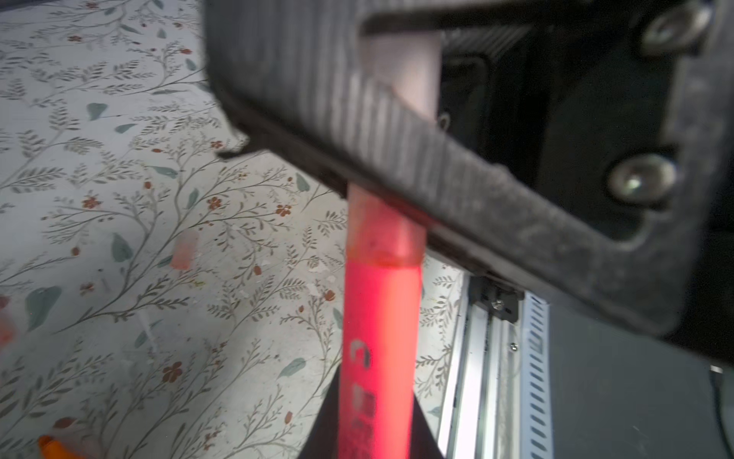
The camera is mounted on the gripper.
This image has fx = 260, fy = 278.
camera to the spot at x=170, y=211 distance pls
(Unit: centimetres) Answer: 27.5 cm
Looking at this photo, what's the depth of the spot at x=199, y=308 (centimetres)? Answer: 23.8 cm
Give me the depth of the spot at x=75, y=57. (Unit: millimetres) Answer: 340 mm
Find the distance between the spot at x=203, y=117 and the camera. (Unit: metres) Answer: 0.355 m
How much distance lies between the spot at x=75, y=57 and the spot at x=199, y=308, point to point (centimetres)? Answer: 37.6 cm
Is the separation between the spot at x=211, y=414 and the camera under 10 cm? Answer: no
